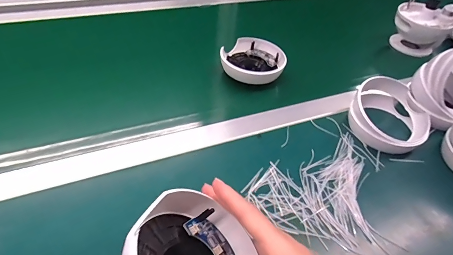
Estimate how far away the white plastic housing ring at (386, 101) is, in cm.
47.0
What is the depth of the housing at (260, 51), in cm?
55.1
